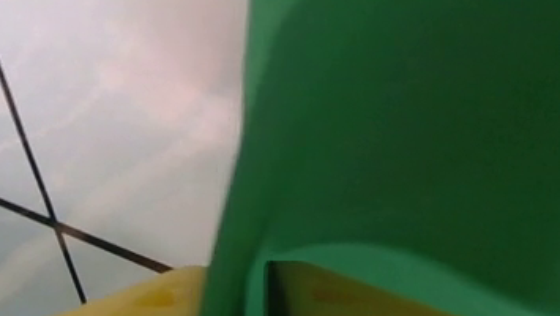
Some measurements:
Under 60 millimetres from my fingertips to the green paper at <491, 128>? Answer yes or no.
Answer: Yes
